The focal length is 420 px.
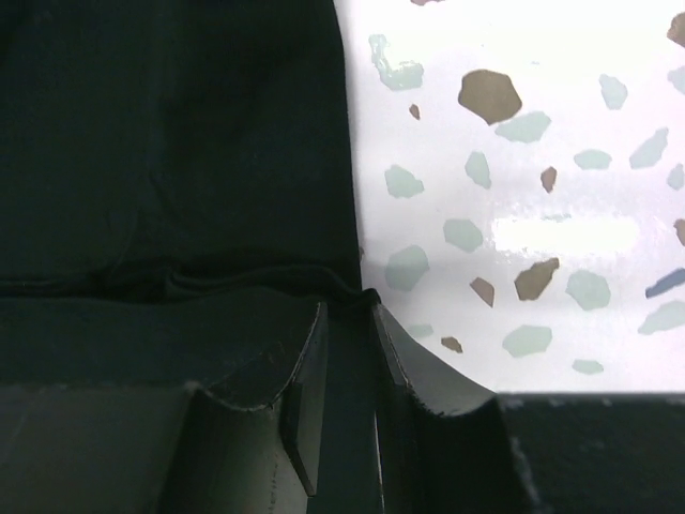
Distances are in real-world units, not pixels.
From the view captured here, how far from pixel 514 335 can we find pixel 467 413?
143 millimetres

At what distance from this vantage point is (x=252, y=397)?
0.069 m

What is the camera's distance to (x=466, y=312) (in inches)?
6.82

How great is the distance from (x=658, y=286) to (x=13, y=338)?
0.302 meters

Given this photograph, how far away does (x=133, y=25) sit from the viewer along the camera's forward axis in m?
0.148

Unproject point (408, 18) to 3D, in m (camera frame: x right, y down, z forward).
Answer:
(0.019, -0.080, 0.137)

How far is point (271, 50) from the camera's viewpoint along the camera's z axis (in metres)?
0.146

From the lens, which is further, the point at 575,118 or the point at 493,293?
the point at 493,293

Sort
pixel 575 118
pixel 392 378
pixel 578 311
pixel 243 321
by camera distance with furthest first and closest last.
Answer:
pixel 243 321 > pixel 578 311 > pixel 575 118 > pixel 392 378

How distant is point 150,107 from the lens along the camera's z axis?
15.8 centimetres

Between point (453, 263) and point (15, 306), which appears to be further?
point (15, 306)

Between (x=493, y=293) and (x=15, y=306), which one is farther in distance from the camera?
(x=15, y=306)

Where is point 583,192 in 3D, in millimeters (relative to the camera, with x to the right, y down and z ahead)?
(82, -25, 147)

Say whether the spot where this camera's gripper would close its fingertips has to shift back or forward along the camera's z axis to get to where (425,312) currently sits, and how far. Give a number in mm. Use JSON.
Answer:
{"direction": "forward", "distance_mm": 27}

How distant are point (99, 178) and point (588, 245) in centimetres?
19.7

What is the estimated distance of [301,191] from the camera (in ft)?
0.535

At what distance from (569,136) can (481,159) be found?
0.030 metres

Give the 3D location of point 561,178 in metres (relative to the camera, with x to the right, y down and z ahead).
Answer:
(0.074, -0.030, 0.147)

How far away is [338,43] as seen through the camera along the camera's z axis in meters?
0.143

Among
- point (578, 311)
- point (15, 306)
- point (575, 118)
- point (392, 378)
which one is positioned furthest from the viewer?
point (15, 306)

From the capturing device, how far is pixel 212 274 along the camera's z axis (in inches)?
7.18

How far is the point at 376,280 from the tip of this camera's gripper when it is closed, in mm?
30

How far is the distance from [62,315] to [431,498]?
21.2 cm

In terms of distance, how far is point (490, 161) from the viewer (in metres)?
0.149

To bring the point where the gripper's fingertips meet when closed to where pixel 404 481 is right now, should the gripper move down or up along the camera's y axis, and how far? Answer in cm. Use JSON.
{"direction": "down", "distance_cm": 2.1}

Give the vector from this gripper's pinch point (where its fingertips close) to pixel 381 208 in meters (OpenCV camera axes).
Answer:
(0.013, -0.039, 0.014)

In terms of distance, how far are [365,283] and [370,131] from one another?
61 millimetres
